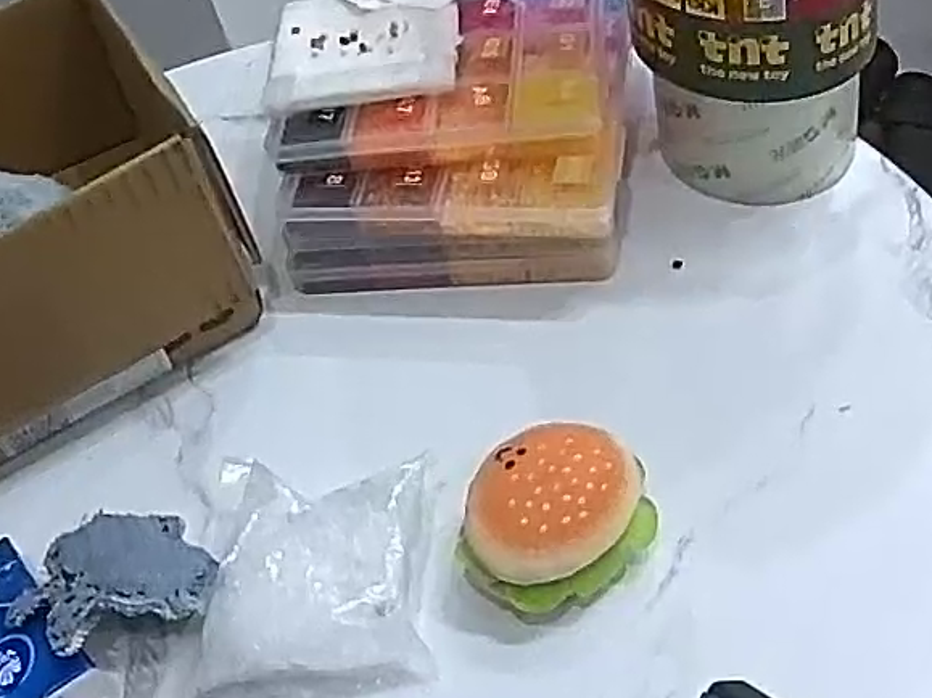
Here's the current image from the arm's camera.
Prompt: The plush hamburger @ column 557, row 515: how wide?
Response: 0.062 m

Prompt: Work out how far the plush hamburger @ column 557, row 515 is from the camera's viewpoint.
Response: 0.349 m

